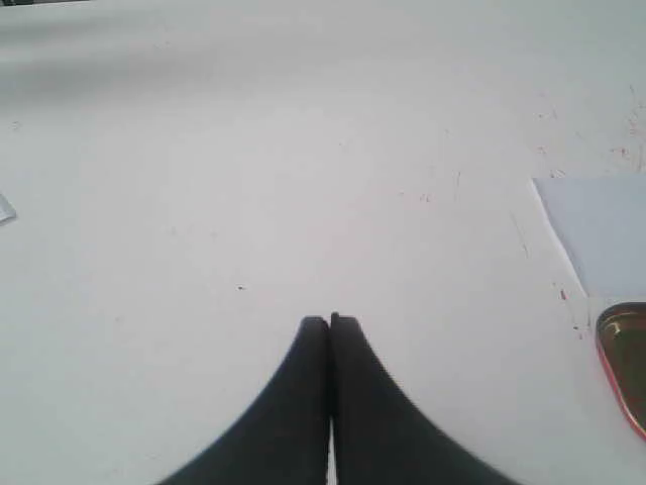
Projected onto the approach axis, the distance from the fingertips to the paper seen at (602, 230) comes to 194mm.
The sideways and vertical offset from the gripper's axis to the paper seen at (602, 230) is 175mm right and 46mm down.
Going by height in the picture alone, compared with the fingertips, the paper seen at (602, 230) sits higher.
